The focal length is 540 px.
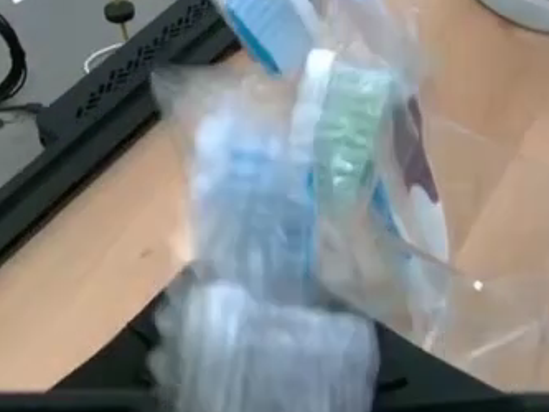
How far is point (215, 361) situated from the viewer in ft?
0.213

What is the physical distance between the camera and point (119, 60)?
0.966 ft

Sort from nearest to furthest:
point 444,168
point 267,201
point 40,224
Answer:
point 267,201, point 40,224, point 444,168

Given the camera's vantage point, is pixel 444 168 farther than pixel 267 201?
Yes

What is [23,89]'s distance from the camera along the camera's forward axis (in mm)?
1284

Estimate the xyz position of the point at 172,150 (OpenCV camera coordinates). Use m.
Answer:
(-0.053, -0.028, 0.269)

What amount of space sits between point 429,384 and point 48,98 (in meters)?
1.389

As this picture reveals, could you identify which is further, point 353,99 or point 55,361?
point 55,361

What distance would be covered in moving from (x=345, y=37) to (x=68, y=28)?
58.37 inches

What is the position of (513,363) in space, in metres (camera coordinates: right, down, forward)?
(0.099, 0.066, 0.248)

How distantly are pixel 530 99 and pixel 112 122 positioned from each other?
0.782 feet

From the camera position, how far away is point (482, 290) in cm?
26.3

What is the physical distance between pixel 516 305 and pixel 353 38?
17.7 cm

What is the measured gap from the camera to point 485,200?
0.290m

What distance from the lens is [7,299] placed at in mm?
215

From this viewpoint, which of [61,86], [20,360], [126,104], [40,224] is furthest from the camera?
[61,86]

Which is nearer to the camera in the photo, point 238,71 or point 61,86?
point 238,71

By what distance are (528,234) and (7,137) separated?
1.213m

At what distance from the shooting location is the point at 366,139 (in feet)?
0.291

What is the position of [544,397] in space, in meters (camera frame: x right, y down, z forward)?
(0.018, 0.013, 0.040)

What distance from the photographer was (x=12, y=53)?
3.865ft

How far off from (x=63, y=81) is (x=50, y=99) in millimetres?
70

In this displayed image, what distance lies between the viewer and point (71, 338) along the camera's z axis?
0.700 ft
